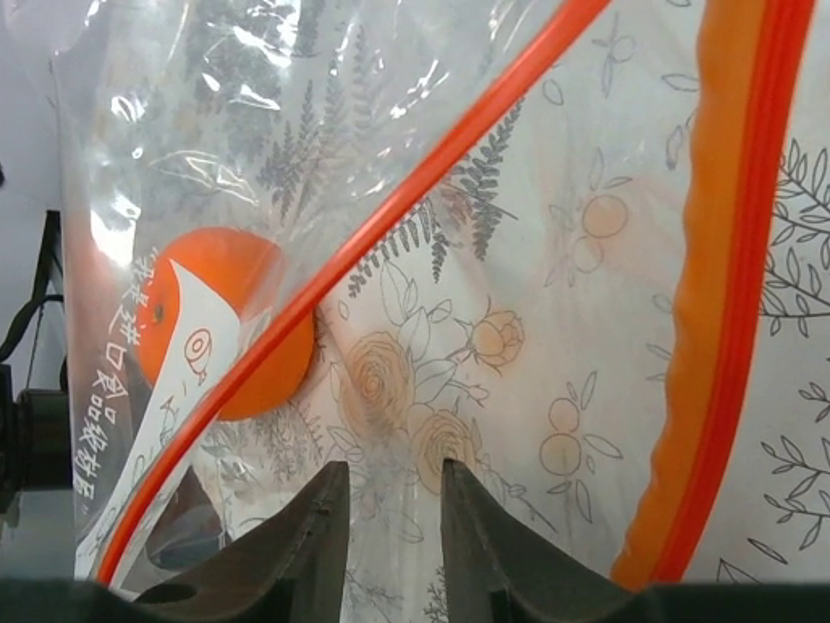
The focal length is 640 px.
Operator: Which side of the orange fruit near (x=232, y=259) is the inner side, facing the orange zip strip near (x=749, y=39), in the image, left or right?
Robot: right
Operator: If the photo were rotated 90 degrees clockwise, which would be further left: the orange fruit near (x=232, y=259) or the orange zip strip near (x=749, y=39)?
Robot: the orange fruit
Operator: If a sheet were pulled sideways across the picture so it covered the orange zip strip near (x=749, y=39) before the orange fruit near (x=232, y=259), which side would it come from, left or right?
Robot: right
